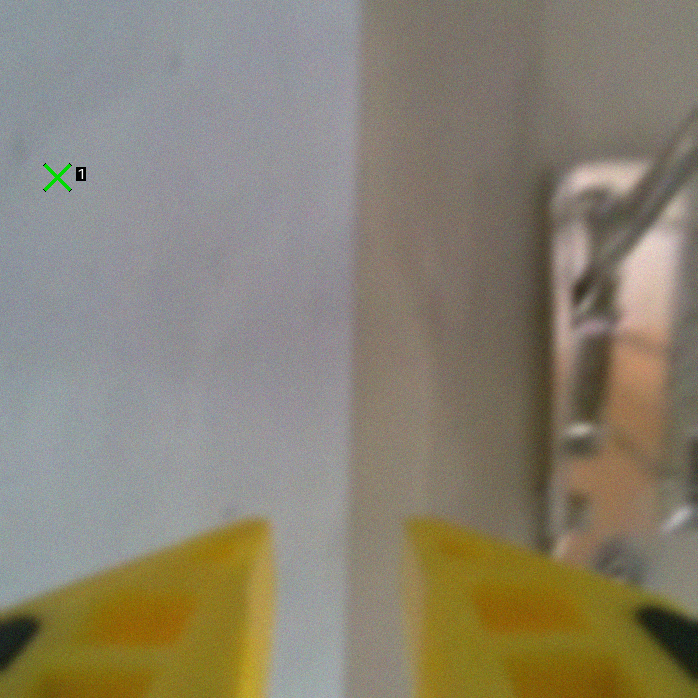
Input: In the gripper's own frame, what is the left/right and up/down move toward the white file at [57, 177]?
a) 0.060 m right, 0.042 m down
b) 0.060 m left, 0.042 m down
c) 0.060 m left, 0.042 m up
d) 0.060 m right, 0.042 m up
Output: c)
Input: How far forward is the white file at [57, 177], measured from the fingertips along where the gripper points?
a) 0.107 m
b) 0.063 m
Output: b)
